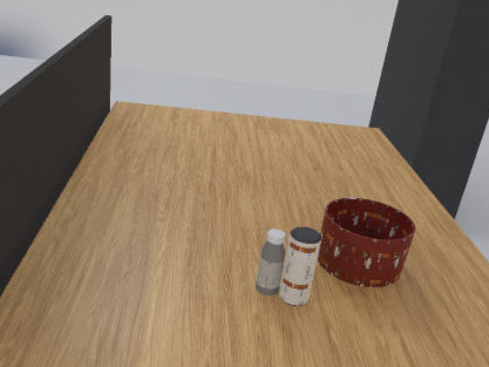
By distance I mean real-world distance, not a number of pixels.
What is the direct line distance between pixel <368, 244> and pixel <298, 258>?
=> Approx. 162 mm
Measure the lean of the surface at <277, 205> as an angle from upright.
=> Approx. 90 deg
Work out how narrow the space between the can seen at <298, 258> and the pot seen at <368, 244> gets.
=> Approx. 92 mm
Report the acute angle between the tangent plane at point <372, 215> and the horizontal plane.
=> Approx. 89 deg
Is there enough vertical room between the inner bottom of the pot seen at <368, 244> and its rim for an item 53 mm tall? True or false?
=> True
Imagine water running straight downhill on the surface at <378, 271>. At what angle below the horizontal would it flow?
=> Approx. 88 deg
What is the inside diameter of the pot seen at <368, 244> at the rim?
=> Approx. 167 mm
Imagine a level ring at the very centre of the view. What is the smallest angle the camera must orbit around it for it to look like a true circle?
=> Approx. 66 deg
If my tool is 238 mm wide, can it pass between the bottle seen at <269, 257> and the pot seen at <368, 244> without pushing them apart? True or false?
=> False
